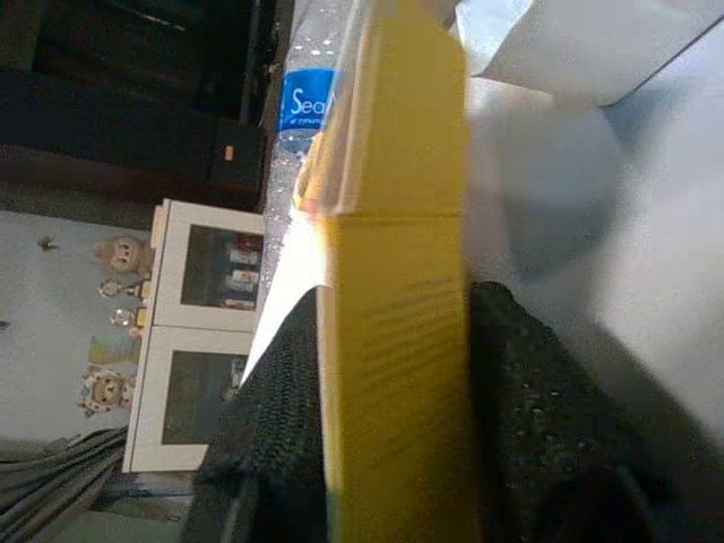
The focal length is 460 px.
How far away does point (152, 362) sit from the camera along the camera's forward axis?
1052 millimetres

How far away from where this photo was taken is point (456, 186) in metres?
0.080

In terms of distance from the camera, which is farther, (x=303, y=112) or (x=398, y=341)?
(x=303, y=112)

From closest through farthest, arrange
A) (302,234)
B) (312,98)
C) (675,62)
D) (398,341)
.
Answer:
(398,341), (675,62), (302,234), (312,98)

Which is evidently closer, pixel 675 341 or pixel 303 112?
pixel 675 341

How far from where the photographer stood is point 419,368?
69 millimetres

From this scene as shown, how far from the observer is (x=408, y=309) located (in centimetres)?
6.9

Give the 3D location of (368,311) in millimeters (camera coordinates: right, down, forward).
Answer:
(0, 6, 64)

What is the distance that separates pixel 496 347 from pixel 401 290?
1.8 cm

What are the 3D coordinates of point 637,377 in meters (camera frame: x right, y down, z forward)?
(0.048, 0.019, 0.079)

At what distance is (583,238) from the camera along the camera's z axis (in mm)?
96

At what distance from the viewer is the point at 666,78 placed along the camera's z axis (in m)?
0.089

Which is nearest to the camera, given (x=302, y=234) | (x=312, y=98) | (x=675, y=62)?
(x=675, y=62)

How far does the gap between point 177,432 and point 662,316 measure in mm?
1143

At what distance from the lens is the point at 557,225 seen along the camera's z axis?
0.102 metres

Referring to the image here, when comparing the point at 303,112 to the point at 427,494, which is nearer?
the point at 427,494

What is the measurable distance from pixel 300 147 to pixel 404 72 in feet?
0.363

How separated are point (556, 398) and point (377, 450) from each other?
2.5cm

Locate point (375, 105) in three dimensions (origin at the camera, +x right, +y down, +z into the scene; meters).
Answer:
(0.001, -0.024, 0.067)

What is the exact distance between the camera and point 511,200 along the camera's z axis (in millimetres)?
116

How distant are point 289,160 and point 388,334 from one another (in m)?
0.131

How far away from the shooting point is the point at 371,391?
0.062 m
